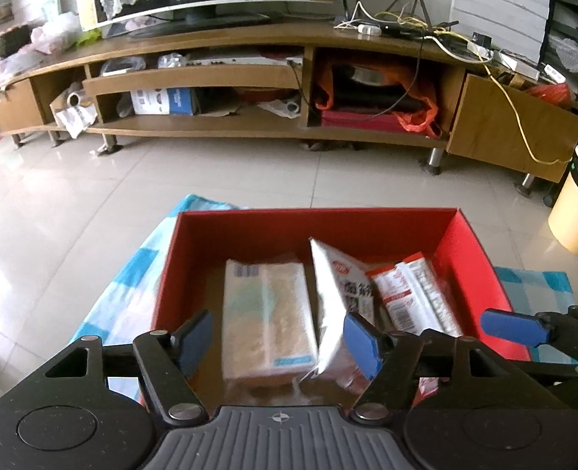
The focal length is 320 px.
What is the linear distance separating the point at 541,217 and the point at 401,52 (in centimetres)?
69.9

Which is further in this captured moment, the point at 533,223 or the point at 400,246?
the point at 533,223

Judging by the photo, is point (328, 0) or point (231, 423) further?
point (328, 0)

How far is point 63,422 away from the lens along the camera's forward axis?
0.045 meters

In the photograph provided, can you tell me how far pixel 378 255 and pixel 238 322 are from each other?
16.9 cm

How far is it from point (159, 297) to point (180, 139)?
0.952 m

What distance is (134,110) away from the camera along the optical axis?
0.932m

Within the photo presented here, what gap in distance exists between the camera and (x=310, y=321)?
0.237 meters

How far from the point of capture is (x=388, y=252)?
0.326 metres

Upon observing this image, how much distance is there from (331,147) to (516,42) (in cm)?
82.5

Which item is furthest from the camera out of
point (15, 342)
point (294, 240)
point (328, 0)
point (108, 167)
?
point (108, 167)

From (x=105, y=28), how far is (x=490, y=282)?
152.2 cm

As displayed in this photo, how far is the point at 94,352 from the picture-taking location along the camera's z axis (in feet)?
0.248

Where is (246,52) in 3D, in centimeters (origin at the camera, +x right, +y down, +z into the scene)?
(-10.7, -47.9, 72.6)

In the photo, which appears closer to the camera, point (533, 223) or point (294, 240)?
point (294, 240)

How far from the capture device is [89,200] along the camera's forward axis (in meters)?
0.824

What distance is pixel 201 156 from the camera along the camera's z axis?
3.138 feet

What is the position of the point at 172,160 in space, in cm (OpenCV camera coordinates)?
(-37.1, -24.2, 95.2)

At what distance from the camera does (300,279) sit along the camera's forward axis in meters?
0.274

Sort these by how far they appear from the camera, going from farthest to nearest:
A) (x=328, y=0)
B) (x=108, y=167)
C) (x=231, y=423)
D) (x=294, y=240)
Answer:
(x=108, y=167) > (x=328, y=0) > (x=294, y=240) > (x=231, y=423)

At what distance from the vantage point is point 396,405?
60mm

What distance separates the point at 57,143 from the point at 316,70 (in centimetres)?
116.0

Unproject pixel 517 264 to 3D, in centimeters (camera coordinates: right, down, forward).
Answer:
(60.5, 7.0, 67.7)
